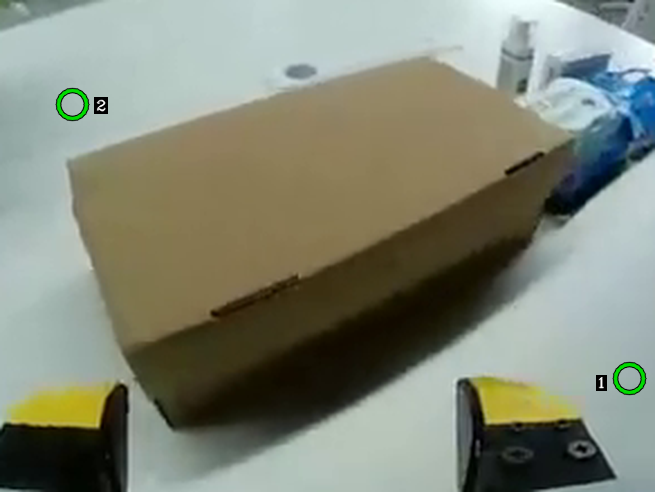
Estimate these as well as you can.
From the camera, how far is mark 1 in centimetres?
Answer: 25.8
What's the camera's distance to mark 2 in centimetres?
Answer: 49.8
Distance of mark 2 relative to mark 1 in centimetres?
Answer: 61.5
